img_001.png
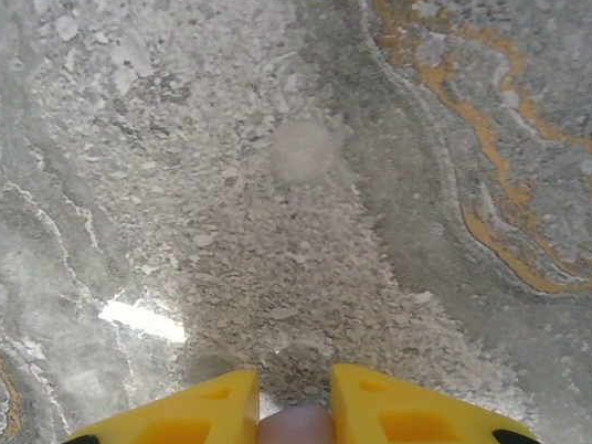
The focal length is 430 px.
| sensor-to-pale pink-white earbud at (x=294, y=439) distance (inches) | 3.4 |
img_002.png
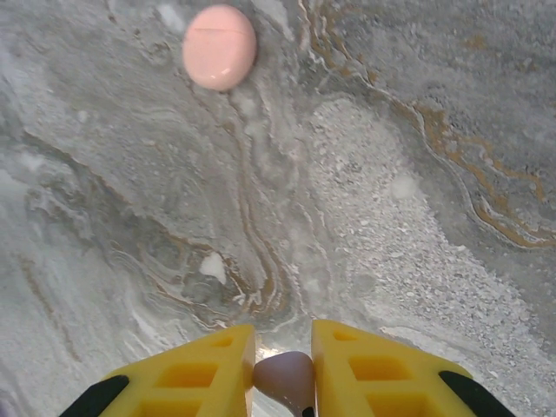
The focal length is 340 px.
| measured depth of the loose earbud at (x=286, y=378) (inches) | 3.4 |
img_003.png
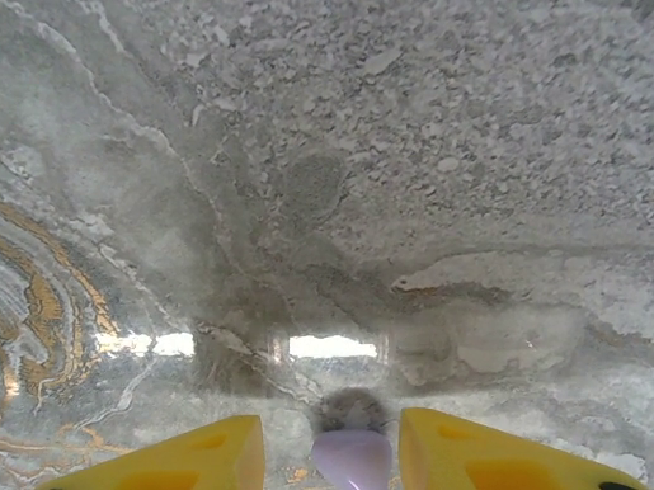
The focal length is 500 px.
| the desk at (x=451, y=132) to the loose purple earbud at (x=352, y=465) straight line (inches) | 2.6 |
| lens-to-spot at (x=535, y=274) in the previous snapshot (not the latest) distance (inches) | 5.8 |
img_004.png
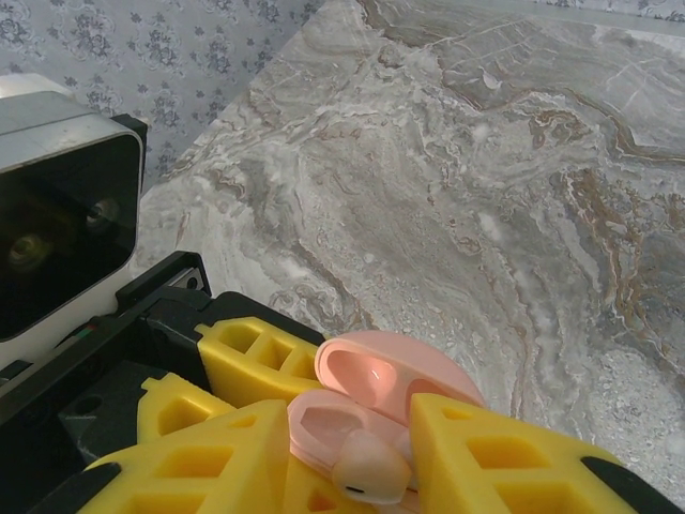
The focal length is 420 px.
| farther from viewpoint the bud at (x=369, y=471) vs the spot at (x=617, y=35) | spot at (x=617, y=35) |
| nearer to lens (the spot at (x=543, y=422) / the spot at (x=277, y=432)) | spot at (x=277, y=432) |
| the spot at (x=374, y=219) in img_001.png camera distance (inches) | 3.4 |
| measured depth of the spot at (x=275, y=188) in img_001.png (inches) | 3.3 |
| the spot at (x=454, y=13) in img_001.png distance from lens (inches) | 2.9 |
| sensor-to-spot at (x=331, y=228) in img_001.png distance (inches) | 3.4 |
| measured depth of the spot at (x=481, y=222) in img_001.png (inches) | 3.4 |
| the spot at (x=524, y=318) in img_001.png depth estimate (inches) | 3.6 |
